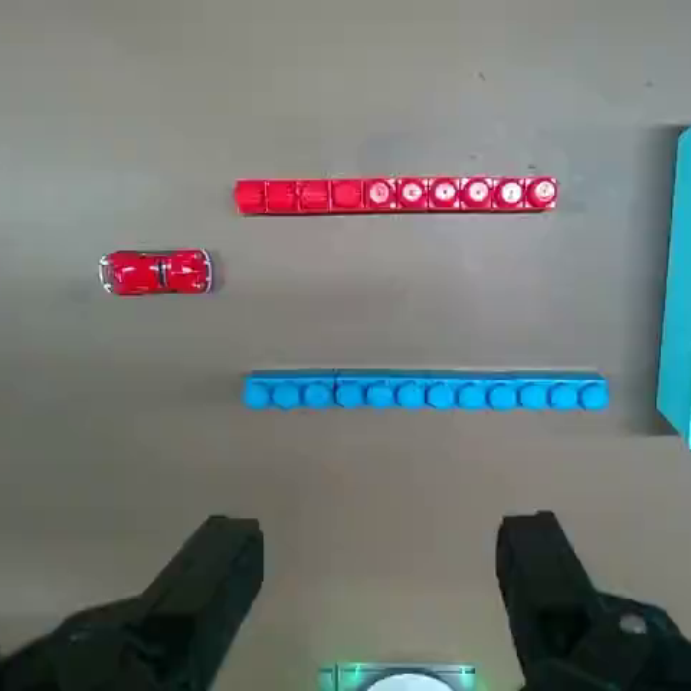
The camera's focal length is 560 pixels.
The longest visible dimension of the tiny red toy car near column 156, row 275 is 122 millimetres.
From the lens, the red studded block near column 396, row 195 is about 528 millimetres away.
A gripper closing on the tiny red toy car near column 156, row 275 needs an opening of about 42 millimetres.
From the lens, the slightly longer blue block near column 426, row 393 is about 571 millimetres away.
